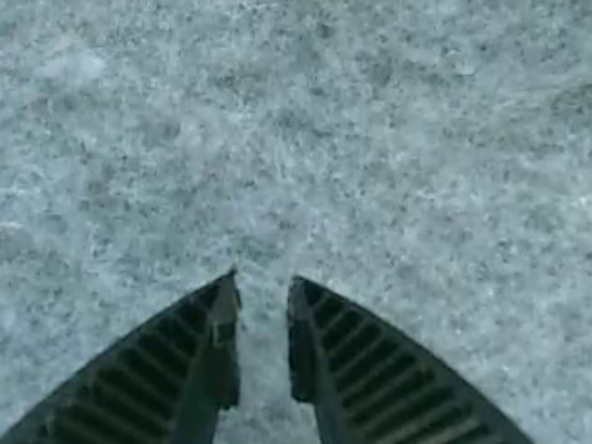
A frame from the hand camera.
Input: closer to camera: the point at <119, 312> or the point at <141, 355>?
Output: the point at <141, 355>
Input: how far away is the point at <428, 170> from the point at <119, 312>
A rough figure will do.
Output: about 56 millimeters
Input: Does the point at <481, 299> fall at a range of less than 200 millimeters from the camera?
Output: yep
Input: What is the distance between the camera and the point at <261, 406>? A rough figure will do.
Output: about 135 millimeters
Input: i need the depth for the point at <173, 124>
A rough figure will do.
Output: about 136 millimeters
